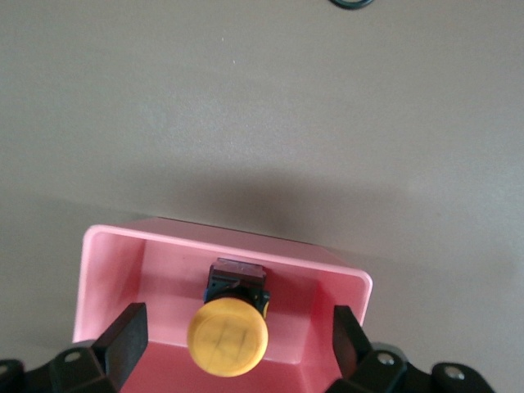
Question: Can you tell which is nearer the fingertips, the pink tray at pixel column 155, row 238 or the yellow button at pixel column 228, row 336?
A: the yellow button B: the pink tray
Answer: A

